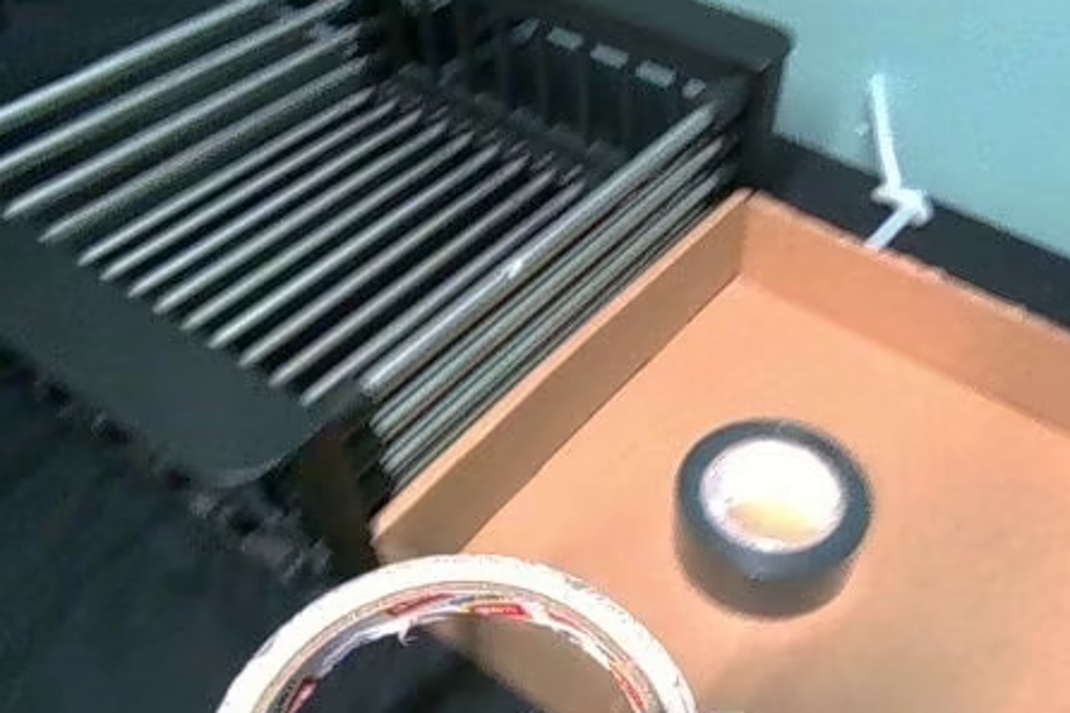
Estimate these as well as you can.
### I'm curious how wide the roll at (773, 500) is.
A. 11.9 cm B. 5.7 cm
B. 5.7 cm

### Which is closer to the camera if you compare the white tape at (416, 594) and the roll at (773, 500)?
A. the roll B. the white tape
B. the white tape

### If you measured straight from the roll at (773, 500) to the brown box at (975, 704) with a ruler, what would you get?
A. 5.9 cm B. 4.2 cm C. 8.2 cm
C. 8.2 cm

